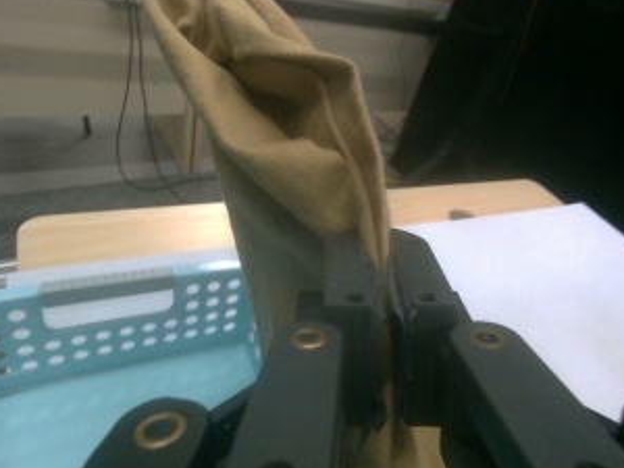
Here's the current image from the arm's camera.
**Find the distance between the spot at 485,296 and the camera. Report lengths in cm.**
The depth is 49.7 cm.

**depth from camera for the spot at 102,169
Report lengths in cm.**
Its depth is about 154.1 cm.

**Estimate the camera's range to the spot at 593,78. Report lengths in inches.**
The spot at 593,78 sits about 47.5 in away.

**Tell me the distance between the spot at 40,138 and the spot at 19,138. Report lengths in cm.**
Roughly 6.0 cm.

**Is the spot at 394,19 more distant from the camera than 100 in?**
Nope

